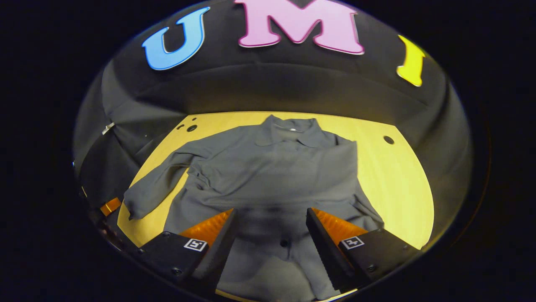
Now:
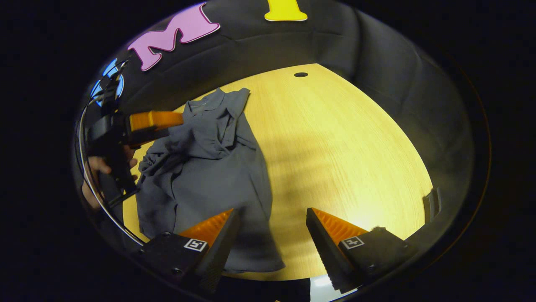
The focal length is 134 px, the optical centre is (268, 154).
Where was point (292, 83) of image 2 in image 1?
[383, 148]
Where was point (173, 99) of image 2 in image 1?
[247, 100]
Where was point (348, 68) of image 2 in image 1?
[416, 138]
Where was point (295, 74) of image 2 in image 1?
[384, 137]
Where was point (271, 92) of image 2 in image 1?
[371, 152]
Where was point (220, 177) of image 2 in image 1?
hidden
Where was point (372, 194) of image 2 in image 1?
out of view
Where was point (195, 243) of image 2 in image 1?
on the gripper
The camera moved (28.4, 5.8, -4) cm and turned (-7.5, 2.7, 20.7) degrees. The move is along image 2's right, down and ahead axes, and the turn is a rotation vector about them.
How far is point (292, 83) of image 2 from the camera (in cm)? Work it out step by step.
In image 1: (383, 148)
Lens distortion: too large to triangulate
Depth ≈ 40.4 cm
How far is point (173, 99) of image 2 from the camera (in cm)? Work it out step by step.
In image 1: (247, 100)
Lens distortion: too large to triangulate
Depth ≈ 49.4 cm
